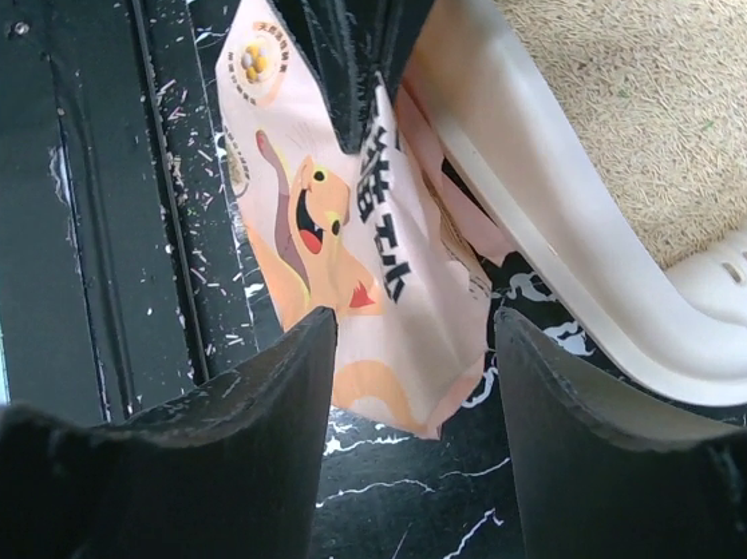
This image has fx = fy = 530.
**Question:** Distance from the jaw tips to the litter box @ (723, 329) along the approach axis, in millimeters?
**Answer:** around 45 mm

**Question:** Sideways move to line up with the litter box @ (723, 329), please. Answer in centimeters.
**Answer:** right: 13.8 cm

